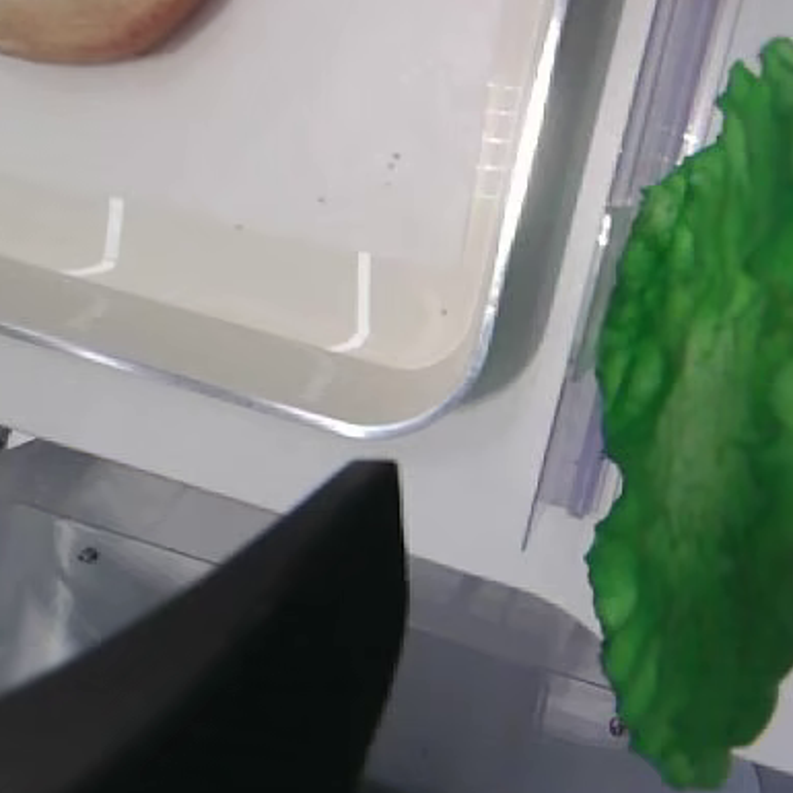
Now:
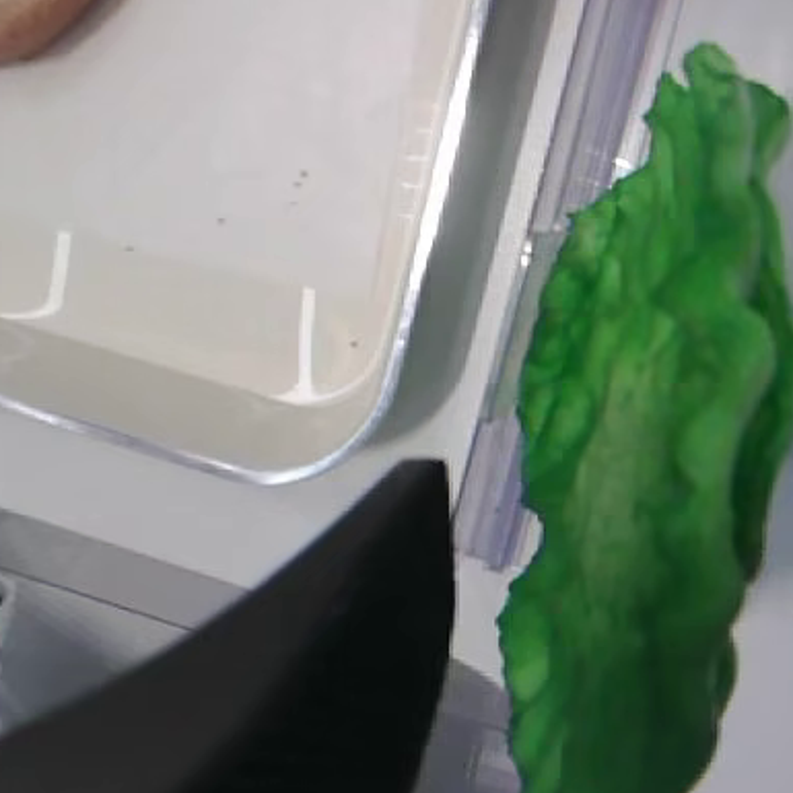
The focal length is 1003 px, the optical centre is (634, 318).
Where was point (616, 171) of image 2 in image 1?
[684, 148]
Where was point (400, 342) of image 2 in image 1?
[491, 310]
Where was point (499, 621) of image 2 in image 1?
[587, 558]
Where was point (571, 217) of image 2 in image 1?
[644, 192]
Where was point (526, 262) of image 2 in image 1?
[604, 235]
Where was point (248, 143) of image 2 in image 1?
[345, 129]
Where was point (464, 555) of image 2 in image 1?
[546, 505]
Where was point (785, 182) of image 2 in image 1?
out of view
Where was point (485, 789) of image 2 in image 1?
[552, 731]
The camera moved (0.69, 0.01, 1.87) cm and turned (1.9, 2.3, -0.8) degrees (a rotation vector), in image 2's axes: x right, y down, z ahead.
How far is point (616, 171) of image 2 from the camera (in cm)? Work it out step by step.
Match in image 1: (684, 148)
Lens distortion: small
Corrected for the turn = (684, 148) rotated by (-1.9, -2.3, 0.8) degrees = (646, 183)
Disparity in x = 646 - 616 = 30 px
Pixels from centre = 646 - 634 = 12 px
Depth = (focal length · move right - pixels from centre · move ahead) / disparity = (1003 · 0.69 - 12 · 1.87) / 30 = (692.07 - 22.44) / 30 = 669.63 / 30 = 22.3 cm
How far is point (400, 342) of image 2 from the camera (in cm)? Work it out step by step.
Match in image 1: (491, 310)
Lens distortion: small
Corrected for the turn = (491, 310) rotated by (-1.9, -2.3, 0.8) degrees = (450, 341)
Disparity in x = 450 - 400 = 50 px
Pixels from centre = 450 - 634 = -184 px
Depth = (focal length · move right - pixels from centre · move ahead) / disparity = (1003 · 0.69 - (-184) · 1.87) / 50 = (692.07 - (-344.08)) / 50 = 1036.15 / 50 = 20.7 cm
